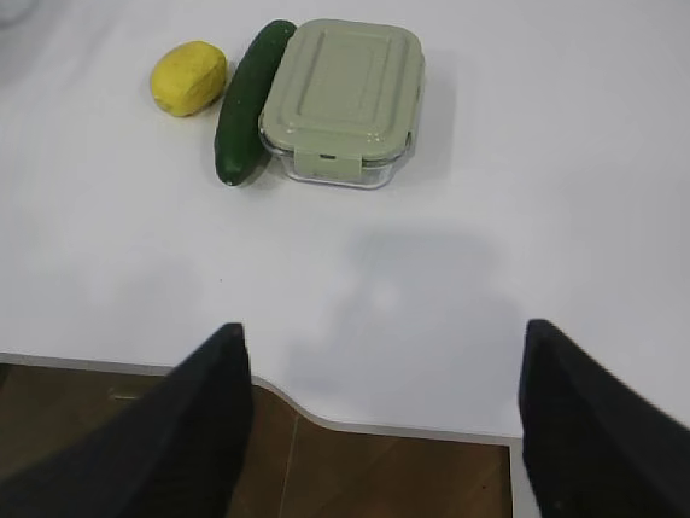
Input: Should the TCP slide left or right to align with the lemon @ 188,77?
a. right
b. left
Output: b. left
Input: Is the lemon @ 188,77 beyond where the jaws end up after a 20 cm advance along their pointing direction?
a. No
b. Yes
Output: b. Yes
